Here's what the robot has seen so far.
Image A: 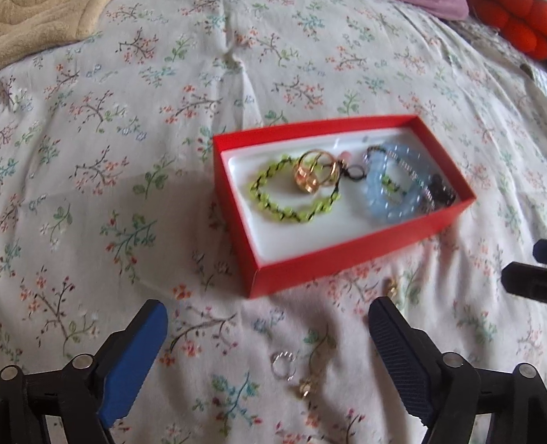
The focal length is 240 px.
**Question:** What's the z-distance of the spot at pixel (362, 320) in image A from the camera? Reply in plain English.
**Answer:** The distance between the lens and the spot at pixel (362, 320) in image A is 18.9 cm.

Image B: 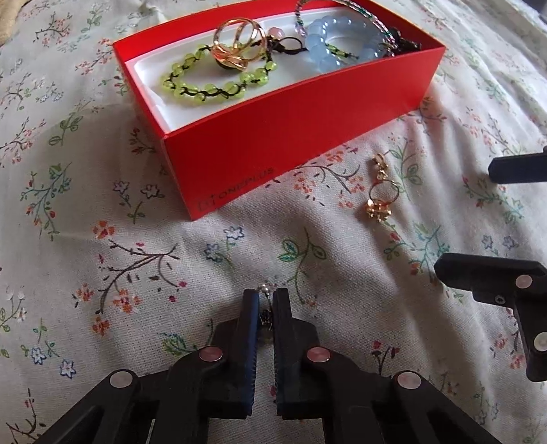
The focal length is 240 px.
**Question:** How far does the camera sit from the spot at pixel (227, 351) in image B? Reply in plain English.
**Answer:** The distance from the camera to the spot at pixel (227, 351) in image B comes out to 8.0 cm.

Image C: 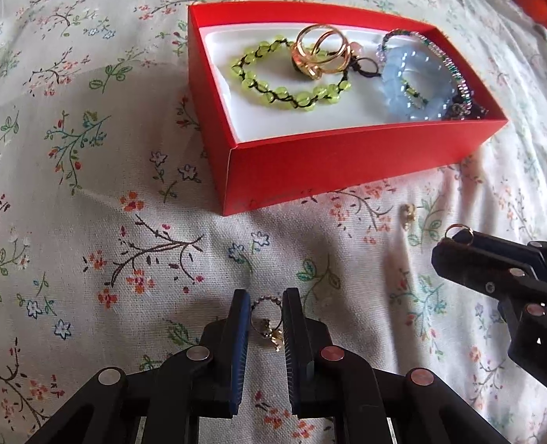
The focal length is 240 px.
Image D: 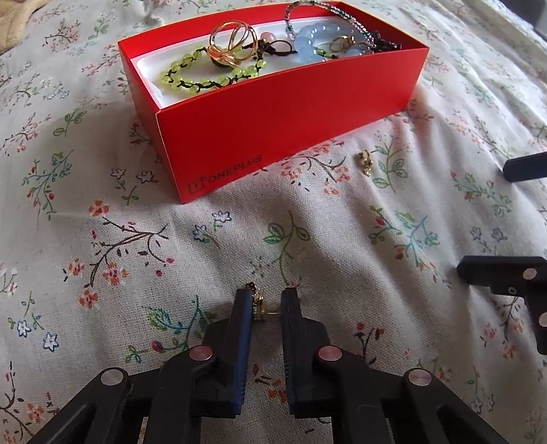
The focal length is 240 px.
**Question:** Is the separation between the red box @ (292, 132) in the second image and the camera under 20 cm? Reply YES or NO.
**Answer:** YES

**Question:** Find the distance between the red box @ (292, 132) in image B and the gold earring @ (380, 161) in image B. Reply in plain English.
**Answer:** The Euclidean distance from the red box @ (292, 132) in image B to the gold earring @ (380, 161) in image B measures 6.5 cm.

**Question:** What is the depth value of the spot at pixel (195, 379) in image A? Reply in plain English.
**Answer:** From the lens, the spot at pixel (195, 379) in image A is about 15.3 cm away.

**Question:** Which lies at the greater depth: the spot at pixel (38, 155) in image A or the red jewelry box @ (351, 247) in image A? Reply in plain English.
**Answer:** Comparing the spot at pixel (38, 155) in image A with the red jewelry box @ (351, 247) in image A, the object at greater depth is the spot at pixel (38, 155) in image A.

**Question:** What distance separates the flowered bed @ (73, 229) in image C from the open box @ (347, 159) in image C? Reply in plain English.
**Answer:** A straight line from the flowered bed @ (73, 229) in image C to the open box @ (347, 159) in image C would be 13.3 cm long.

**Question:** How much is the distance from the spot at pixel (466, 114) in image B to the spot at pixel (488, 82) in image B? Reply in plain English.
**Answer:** Measured point to point, the spot at pixel (466, 114) in image B and the spot at pixel (488, 82) in image B are 10.4 cm apart.

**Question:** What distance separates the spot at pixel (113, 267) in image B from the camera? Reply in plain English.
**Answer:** The camera is separated from the spot at pixel (113, 267) in image B by 11.8 cm.

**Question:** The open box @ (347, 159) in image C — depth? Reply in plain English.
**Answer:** The distance from the camera to the open box @ (347, 159) in image C comes out to 11.9 cm.

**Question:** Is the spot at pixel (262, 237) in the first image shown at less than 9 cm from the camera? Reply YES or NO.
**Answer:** NO

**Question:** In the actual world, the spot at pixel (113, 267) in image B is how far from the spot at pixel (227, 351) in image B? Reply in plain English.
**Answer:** The direct distance between the spot at pixel (113, 267) in image B and the spot at pixel (227, 351) in image B works out to 7.4 cm.

